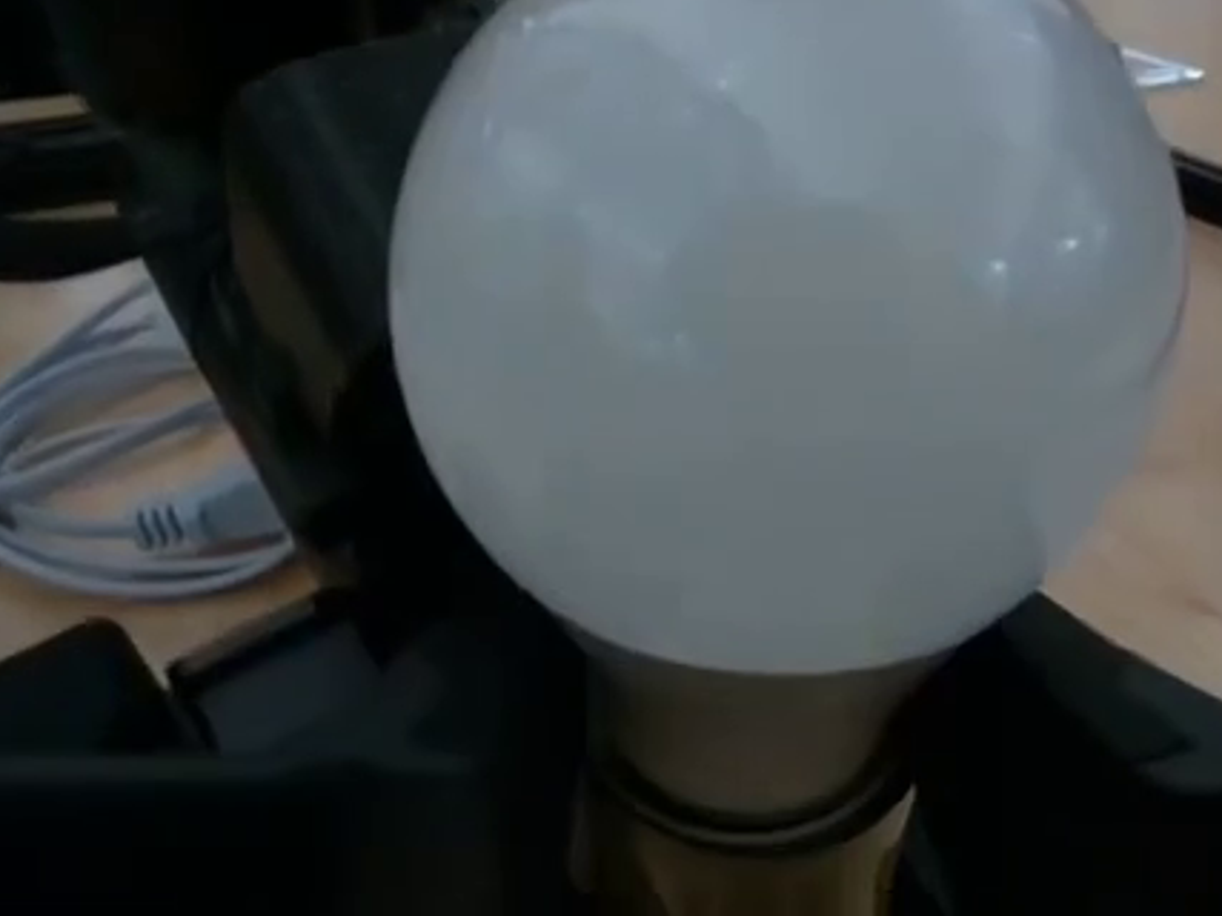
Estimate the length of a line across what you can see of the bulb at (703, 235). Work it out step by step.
True size ≈ 5.6 cm
Endpoints: (489, 24), (1043, 570)
Size in pixels = √((1043 − 489)² + (570 − 24)²) = 778 px
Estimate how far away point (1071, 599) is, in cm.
23.0
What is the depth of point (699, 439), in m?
0.061
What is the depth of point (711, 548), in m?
0.064
